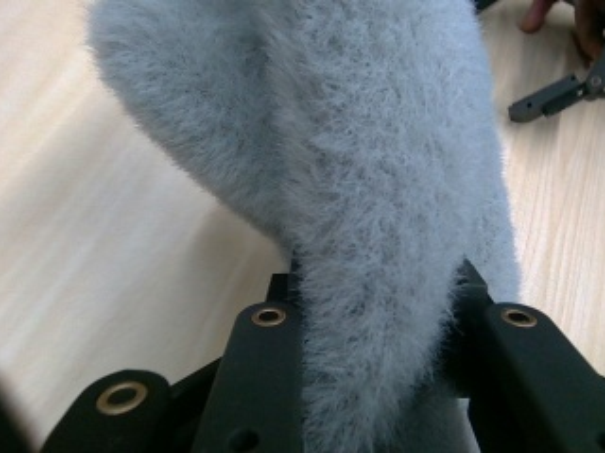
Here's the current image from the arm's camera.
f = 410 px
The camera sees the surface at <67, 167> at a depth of 20.1 centimetres.
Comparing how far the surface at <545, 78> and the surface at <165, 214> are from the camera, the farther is the surface at <545, 78>.
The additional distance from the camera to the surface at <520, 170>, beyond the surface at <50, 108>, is 4.2 centimetres.
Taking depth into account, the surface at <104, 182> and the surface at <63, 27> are 9.5 centimetres apart.
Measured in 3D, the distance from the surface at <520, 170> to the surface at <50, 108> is 26.7 centimetres.
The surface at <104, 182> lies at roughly 20.2 centimetres from the camera.
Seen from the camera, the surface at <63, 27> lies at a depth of 22.7 centimetres.
